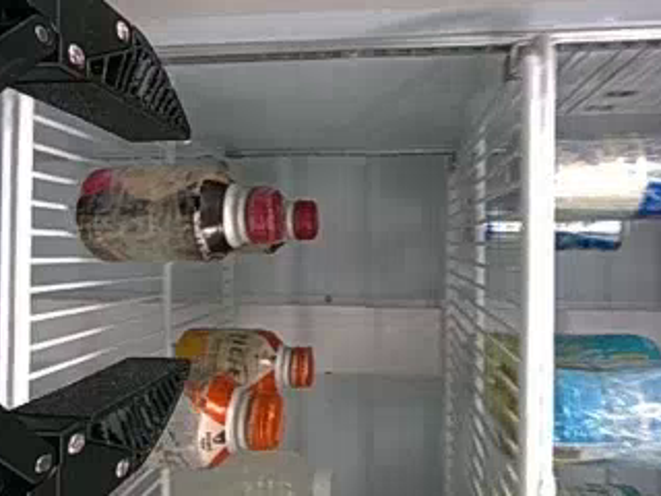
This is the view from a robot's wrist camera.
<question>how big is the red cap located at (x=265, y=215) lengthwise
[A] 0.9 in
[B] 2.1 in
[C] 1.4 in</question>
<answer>C</answer>
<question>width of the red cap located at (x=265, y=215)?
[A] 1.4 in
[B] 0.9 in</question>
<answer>B</answer>
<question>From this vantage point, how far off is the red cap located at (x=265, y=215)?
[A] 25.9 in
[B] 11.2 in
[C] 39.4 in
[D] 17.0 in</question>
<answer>B</answer>
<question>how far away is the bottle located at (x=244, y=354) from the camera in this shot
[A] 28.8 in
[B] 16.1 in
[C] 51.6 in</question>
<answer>B</answer>
